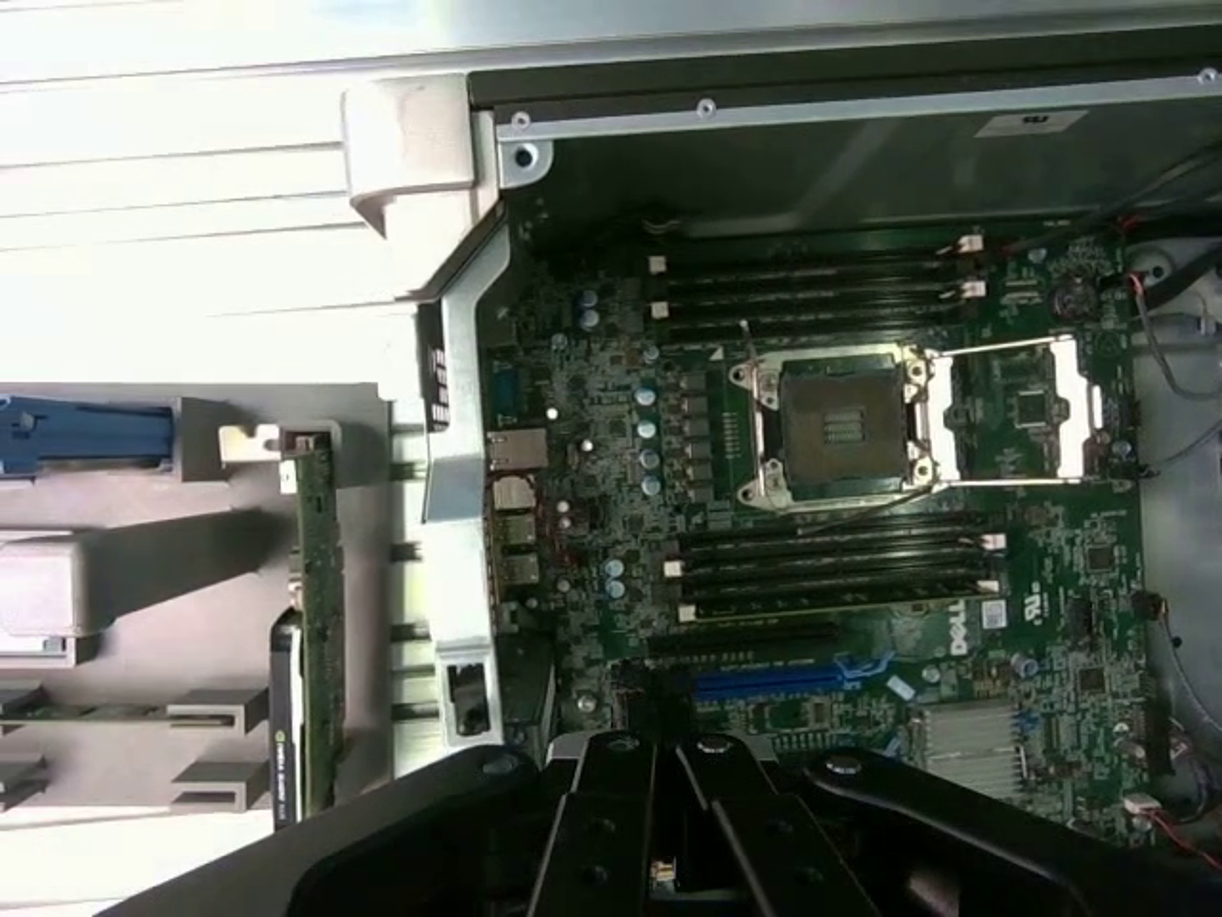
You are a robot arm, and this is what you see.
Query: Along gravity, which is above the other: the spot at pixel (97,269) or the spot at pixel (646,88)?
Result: The spot at pixel (646,88) is higher.
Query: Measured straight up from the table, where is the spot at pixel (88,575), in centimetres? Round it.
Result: It's 14 cm up.
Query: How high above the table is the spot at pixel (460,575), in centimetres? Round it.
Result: Its height is 16 cm.
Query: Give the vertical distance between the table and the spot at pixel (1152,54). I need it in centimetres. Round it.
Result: Its height is 14 cm.
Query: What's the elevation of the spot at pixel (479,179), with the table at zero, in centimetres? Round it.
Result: It's 16 cm up.
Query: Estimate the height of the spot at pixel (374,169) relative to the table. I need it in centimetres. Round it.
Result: Its height is 16 cm.
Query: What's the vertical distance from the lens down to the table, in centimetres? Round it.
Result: The camera is at 36 cm.
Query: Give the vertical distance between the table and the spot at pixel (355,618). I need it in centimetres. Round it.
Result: Its height is 0 cm.
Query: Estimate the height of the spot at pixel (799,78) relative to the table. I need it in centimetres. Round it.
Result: Its height is 16 cm.
